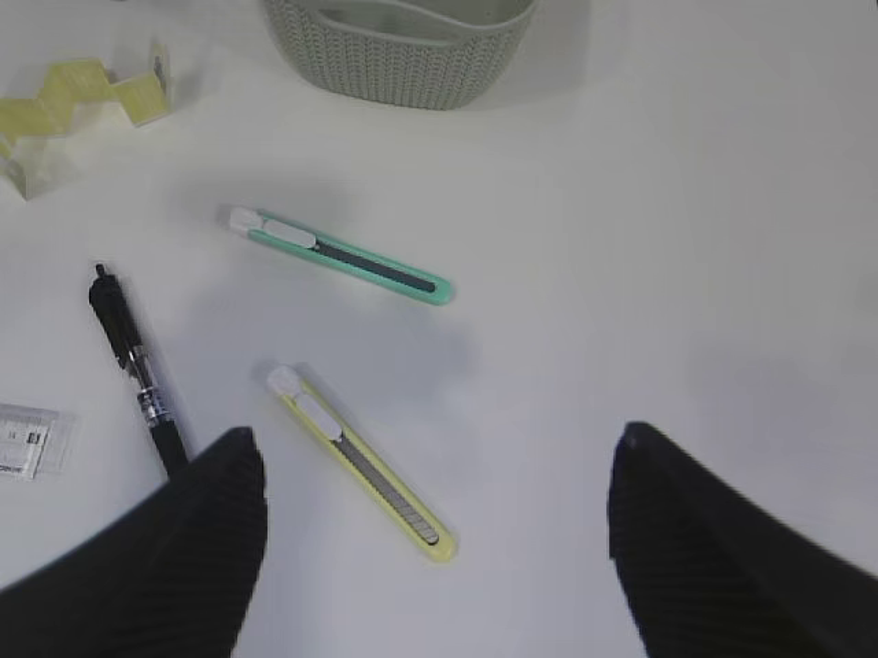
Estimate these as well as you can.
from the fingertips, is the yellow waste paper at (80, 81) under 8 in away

no

